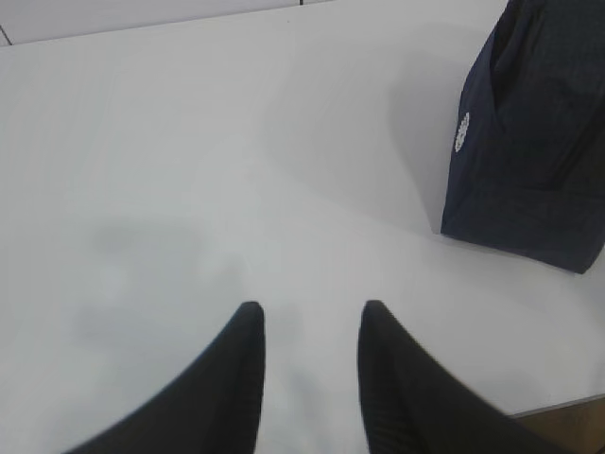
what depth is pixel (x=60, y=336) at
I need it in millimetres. 380
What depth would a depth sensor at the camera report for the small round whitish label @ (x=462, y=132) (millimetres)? 401
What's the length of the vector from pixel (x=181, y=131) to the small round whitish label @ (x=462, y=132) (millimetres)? 296
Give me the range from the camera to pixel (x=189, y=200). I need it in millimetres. 457
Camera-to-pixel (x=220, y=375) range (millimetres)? 82
